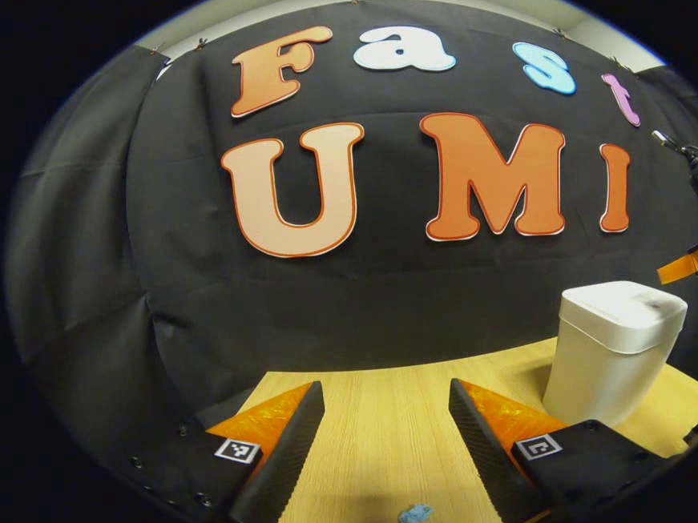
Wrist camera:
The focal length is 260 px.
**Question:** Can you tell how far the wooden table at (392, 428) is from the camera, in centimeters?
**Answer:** Approx. 38.7 centimeters

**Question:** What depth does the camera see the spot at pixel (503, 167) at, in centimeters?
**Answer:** Approx. 47.0 centimeters

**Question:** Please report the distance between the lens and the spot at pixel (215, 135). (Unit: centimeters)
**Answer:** Approx. 55.4 centimeters

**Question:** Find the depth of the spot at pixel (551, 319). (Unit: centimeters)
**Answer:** Approx. 52.5 centimeters

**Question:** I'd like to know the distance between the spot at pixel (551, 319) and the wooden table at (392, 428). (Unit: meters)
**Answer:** Approx. 0.533 meters

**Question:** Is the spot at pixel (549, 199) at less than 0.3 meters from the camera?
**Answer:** No

